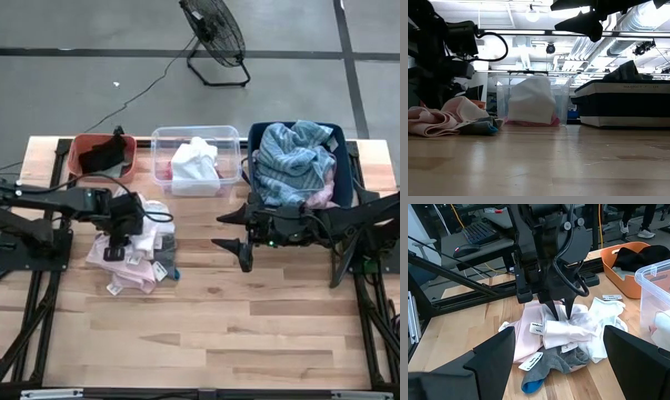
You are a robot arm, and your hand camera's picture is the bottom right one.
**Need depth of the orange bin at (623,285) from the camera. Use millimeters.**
470 mm

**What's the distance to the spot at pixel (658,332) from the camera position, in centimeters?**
31.3 cm

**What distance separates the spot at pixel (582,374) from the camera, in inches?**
13.0 in

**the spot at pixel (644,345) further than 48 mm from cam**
Yes

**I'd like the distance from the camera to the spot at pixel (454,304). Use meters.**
0.592 m

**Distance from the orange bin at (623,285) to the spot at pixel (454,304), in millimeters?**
525 mm

